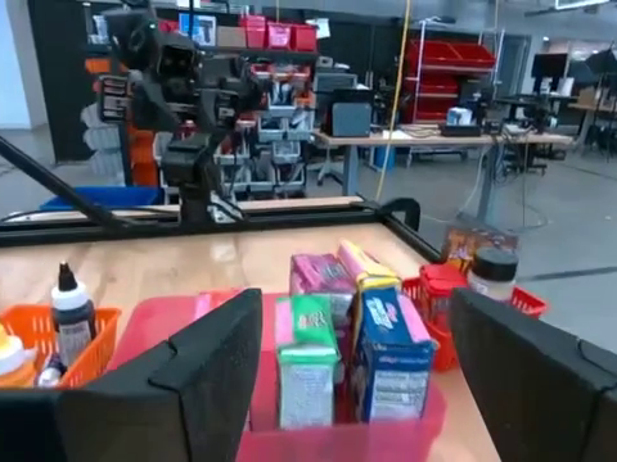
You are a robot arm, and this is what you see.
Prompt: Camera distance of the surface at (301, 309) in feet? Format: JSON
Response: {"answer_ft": 1.0}

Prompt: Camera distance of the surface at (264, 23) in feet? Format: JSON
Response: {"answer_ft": 7.4}

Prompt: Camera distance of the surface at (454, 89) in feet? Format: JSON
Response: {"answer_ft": 16.2}

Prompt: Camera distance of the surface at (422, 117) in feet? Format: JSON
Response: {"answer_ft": 16.3}

